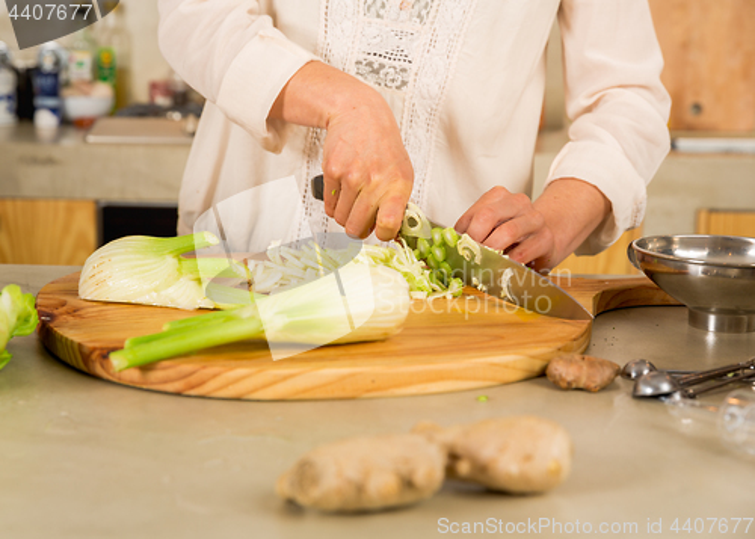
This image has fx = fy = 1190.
Looking at this photo, what's the depth of the chef's knife at (502, 278)? Measure in m.
1.17 metres
Is it the spot at pixel (308, 38) or the ginger piece on counter at (366, 474) that's closer to the camera?
the ginger piece on counter at (366, 474)
How far away from the viewer does the spot at pixel (474, 44) sit? Measure in m.
1.34 metres
Judging by depth only, is the spot at pixel (544, 252) nearer to the viewer than the spot at pixel (50, 458)? True or false?
false
Using depth, how far is the chef's knife at (502, 278) from the spot at pixel (50, 458)? Measure in m.
0.50 metres
Give an estimate of the distance between the spot at pixel (544, 252) and the ginger piece on counter at (366, 474). Measure in m.
0.56 metres
